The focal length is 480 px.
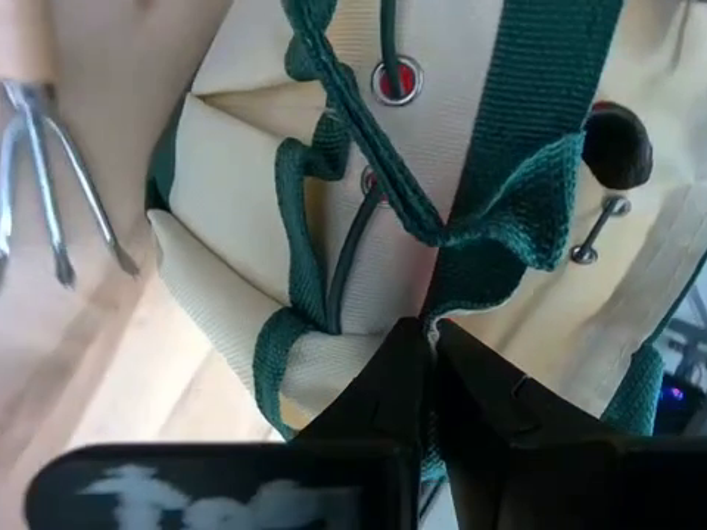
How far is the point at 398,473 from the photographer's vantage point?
34 mm

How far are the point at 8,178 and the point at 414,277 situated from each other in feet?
0.450

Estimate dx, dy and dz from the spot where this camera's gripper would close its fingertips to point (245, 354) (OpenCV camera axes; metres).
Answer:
(-0.047, 0.006, 0.021)

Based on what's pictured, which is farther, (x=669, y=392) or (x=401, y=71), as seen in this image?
(x=669, y=392)

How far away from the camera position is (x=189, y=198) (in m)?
0.163

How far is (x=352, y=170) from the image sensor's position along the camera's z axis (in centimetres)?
11.7

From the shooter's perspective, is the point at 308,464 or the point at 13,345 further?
the point at 13,345

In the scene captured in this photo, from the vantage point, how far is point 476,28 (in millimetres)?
97

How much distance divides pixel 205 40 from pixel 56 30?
0.046 metres

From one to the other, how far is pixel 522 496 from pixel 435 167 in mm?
69

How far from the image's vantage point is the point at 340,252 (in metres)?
0.117

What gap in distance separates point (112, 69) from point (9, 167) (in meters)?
0.045

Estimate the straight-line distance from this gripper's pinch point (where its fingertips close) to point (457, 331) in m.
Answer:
0.014

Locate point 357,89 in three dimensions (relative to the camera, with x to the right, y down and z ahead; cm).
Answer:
(0.1, -3.9, 10.5)

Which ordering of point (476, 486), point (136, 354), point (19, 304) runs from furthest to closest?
point (136, 354) > point (19, 304) > point (476, 486)

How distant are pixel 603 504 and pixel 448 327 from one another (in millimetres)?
60

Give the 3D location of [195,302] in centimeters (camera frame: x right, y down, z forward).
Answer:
(-4.7, 1.1, 14.9)

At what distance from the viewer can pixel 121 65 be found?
167 mm

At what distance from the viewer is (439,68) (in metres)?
0.101

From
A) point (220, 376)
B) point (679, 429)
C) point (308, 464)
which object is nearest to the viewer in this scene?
point (308, 464)

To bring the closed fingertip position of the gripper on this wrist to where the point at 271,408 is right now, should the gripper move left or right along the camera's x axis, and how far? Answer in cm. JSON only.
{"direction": "left", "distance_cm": 3.9}

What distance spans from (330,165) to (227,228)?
45mm

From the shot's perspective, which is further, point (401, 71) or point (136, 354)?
point (136, 354)

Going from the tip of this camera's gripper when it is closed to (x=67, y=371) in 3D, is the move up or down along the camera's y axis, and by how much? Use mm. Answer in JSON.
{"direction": "down", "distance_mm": 23}

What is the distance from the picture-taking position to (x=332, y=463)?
34 millimetres

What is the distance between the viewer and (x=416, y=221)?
10.2 cm

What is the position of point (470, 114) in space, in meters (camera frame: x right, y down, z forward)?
(0.025, -0.032, 0.100)
